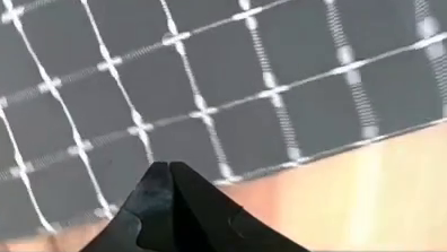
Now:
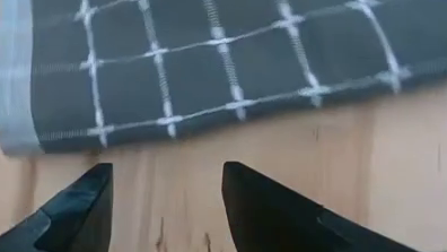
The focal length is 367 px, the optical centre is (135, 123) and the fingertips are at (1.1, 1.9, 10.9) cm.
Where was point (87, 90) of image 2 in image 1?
[26, 200]
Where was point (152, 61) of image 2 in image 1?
[80, 157]
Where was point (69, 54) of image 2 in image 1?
out of view
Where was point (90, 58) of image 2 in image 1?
[18, 160]
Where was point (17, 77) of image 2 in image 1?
out of view
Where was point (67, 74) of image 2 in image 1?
[1, 184]
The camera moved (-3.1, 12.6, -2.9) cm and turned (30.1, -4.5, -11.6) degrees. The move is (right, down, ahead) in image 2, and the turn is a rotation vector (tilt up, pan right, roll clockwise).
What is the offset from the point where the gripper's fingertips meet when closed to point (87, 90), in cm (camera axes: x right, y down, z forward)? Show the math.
Same point in image 1: (26, 200)
Lens distortion: small
With the camera's turn undone = (26, 200) rotated by (-30.1, 4.5, 11.6) degrees = (-9, 414)
Shift in y = 414 − 90 = 324 px
Pixels from centre = 414 − 123 = 291 px
Depth = (focal length × move down − pixels from centre × move ahead) ÷ shift = (367 × 12.6 − 291 × (-2.9)) ÷ 324 = (4624.2 − (-843.9)) ÷ 324 = 5468.1 ÷ 324 = 16.9 cm
Right of the camera = (x − centre x) × depth ÷ focal length = (87 − 135) × 16.9 ÷ 367 = -2.2 cm
Down from the camera = (y − centre y) × depth ÷ focal length = (90 − 123) × 16.9 ÷ 367 = -1.5 cm
Offset = (right, down, depth) − fingertips = (-2.2, -1.5, 16.9) − (1.1, 1.9, 10.9) = (-3.3, -3.4, 6.0) cm
Between the fingers? no
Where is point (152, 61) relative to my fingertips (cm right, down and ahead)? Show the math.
Same point in image 1: (80, 157)
Lens distortion: small
With the camera's turn undone = (80, 157) rotated by (-30.1, 4.5, 11.6) degrees = (72, 368)
Shift in y = 368 − 61 = 307 px
Pixels from centre = 368 − 123 = 245 px
Depth = (focal length × move down − pixels from centre × move ahead) ÷ shift = (367 × 12.6 − 245 × (-2.9)) ÷ 307 = (4624.2 − (-710.5)) ÷ 307 = 5334.7 ÷ 307 = 17.4 cm
Right of the camera = (x − centre x) × depth ÷ focal length = (152 − 135) × 17.4 ÷ 367 = 0.8 cm
Down from the camera = (y − centre y) × depth ÷ focal length = (61 − 123) × 17.4 ÷ 367 = -2.9 cm
Offset = (right, down, depth) − fingertips = (0.8, -2.9, 17.4) − (1.1, 1.9, 10.9) = (-0.3, -4.8, 6.5) cm
Between the fingers? no
